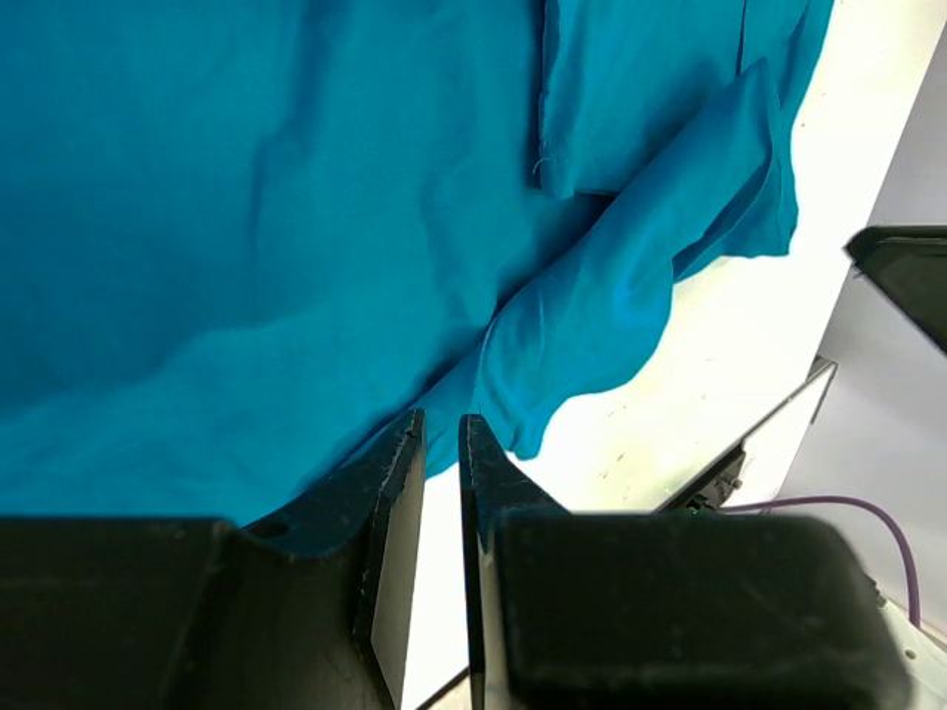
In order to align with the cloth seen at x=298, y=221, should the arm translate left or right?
Left
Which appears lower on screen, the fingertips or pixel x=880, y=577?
Pixel x=880, y=577
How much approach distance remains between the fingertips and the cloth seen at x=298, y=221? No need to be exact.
5 cm
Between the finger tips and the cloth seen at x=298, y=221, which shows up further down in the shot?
The finger tips
